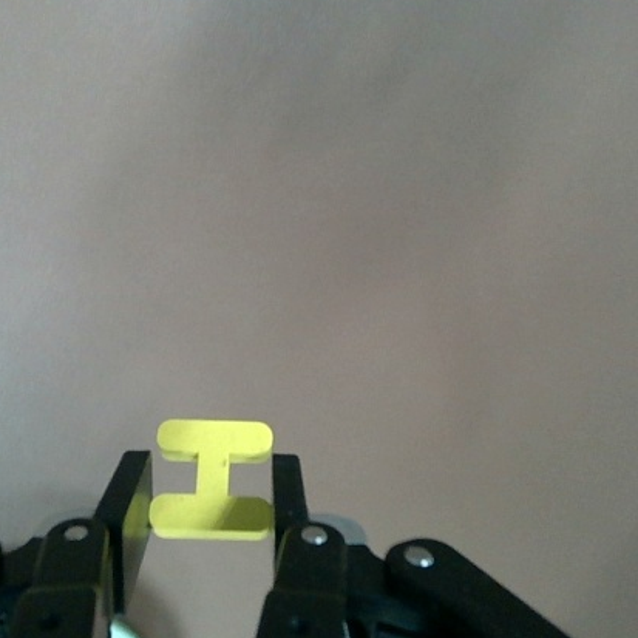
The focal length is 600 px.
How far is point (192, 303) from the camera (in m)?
0.323
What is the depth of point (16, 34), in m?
0.273
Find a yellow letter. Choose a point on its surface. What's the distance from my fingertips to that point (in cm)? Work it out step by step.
Where the fingertips would meet: pixel (209, 506), depth: about 16.4 cm
Yellow letter: pixel (213, 437), depth: about 15.8 cm
Ahead = object depth - fingertip depth = 15.8 - 16.4 = -0.6 cm
Right of the fingertips: about 0.1 cm
Down from the fingertips: about -2.1 cm
Straight-line distance = sqrt(ahead^2 + right^2 + down^2) = sqrt((-0.6)^2 + 0.1^2 + (-2.1)^2) = 2.2 cm
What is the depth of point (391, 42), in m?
0.309
